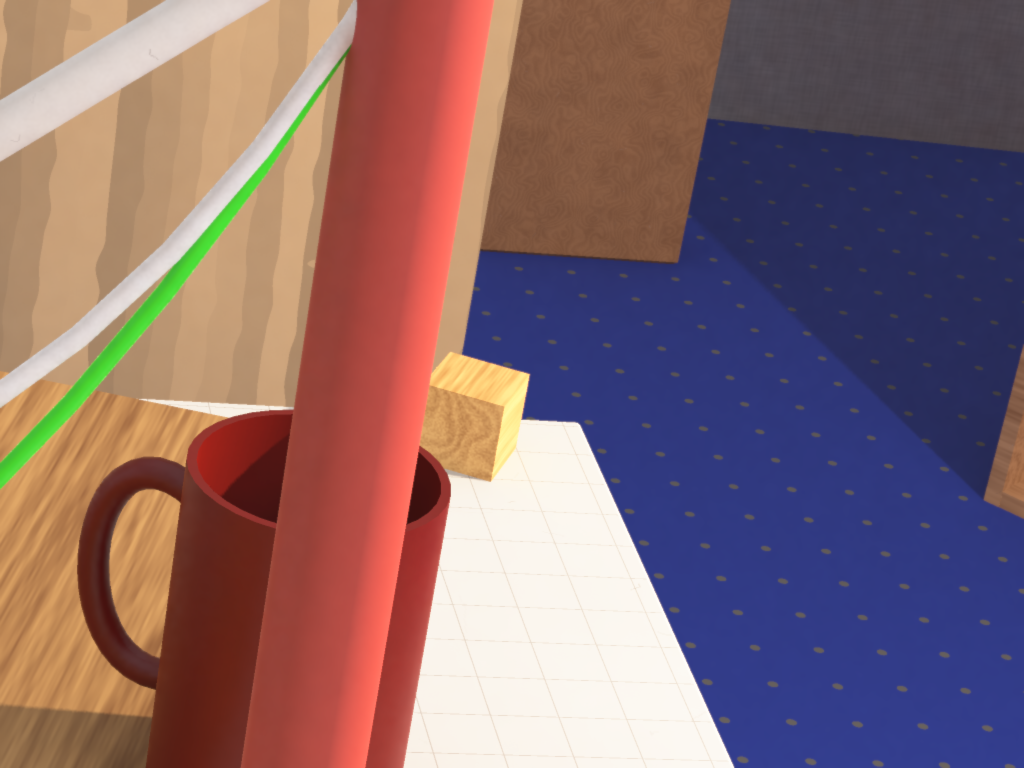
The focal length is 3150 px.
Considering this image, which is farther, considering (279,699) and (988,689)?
(988,689)

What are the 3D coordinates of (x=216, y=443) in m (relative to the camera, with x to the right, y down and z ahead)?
(-0.088, 0.018, 0.941)

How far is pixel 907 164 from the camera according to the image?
344.8cm

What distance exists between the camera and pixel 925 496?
272.9cm

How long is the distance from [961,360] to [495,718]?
201.5 cm

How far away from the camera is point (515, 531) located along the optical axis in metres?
1.154

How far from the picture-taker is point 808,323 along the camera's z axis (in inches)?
118.90

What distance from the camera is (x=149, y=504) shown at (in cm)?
112.7

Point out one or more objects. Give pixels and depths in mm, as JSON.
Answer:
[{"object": "cube", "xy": [473, 415], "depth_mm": 1177}]

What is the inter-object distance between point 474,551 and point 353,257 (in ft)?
1.823

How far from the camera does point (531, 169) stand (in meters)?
3.014

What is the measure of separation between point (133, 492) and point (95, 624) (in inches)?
1.91

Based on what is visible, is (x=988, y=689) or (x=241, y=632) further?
(x=988, y=689)

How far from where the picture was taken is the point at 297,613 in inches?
24.43

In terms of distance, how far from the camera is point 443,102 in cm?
57.3

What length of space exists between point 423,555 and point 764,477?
1.814m

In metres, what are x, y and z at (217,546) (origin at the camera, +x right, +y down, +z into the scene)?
(-0.084, 0.047, 0.903)

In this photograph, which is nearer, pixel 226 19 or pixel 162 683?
pixel 226 19
